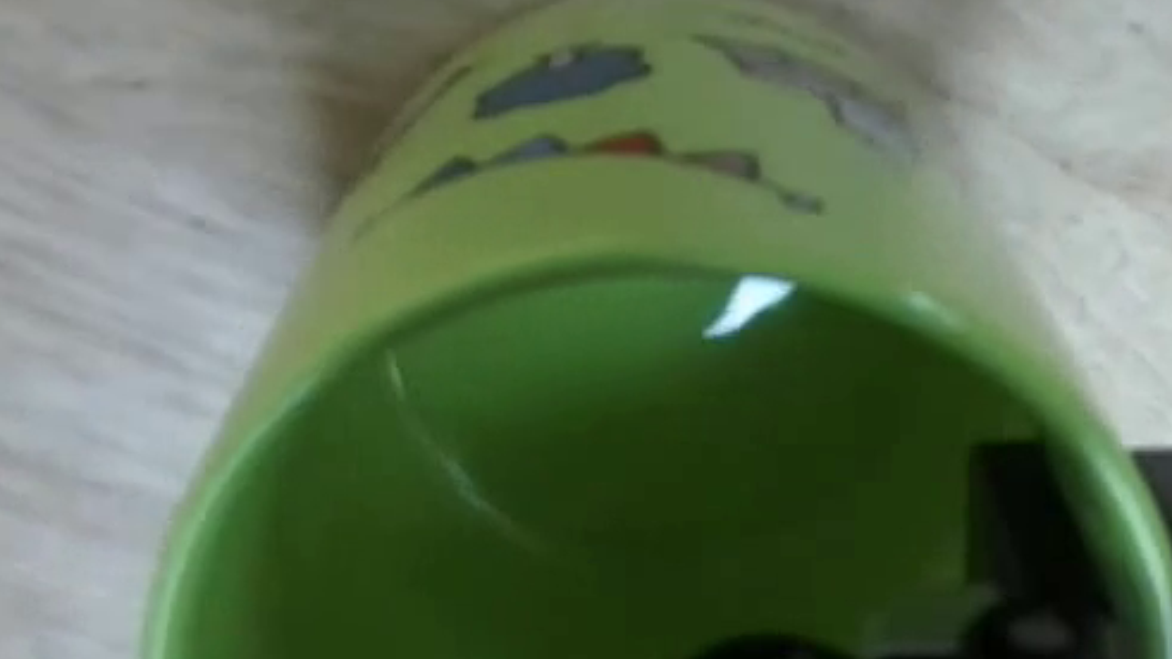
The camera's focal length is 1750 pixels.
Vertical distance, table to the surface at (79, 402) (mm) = 0
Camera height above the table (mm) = 210
